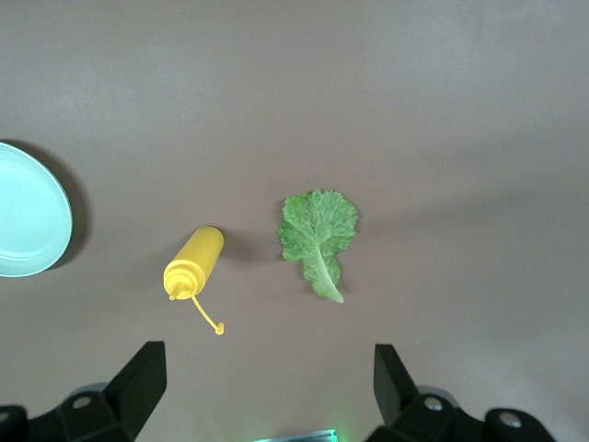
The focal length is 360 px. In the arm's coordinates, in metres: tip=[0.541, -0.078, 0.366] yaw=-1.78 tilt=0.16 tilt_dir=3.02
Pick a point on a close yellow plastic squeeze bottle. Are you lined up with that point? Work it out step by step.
Close yellow plastic squeeze bottle: at (187, 273)
Where the gripper would land: (283, 195)
Error right in the picture ≈ -0.102 m
Error up in the picture ≈ -0.052 m
Picture right, in the arm's axes = (cos(yaw), sin(yaw)) = (cos(-1.78), sin(-1.78)) = (-0.208, -0.978)
Picture up, in the arm's axes = (-sin(yaw), cos(yaw)) = (0.978, -0.208)
Move = error right × picture right + error up × picture up = -0.102 × (-0.208, -0.978) + (-0.052) × (0.978, -0.208) = (-0.030, 0.111) m
Target = tip + move = (0.541, -0.078) + (-0.030, 0.111) = (0.511, 0.033) m
Length of the move = √((-0.030)² + 0.111²) = 0.115 m
Lined up (within 0.02 m)? 0.115 ≥ 0.02, so no
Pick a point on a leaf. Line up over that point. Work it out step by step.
Leaf: at (317, 229)
Where the gripper would land: (283, 195)
Error right in the picture ≈ 0.049 m
Error up in the picture ≈ -0.047 m
Picture right, in the arm's axes = (cos(yaw), sin(yaw)) = (cos(-1.78), sin(-1.78)) = (-0.208, -0.978)
Picture up, in the arm's axes = (-sin(yaw), cos(yaw)) = (0.978, -0.208)
Move = error right × picture right + error up × picture up = 0.049 × (-0.208, -0.978) + (-0.047) × (0.978, -0.208) = (-0.056, -0.038) m
Target = tip + move = (0.541, -0.078) + (-0.056, -0.038) = (0.485, -0.116) m
Length of the move = √((-0.056)² + (-0.038)²) = 0.068 m
Already lined up (within 0.02 m)? 0.068 ≥ 0.02, so no
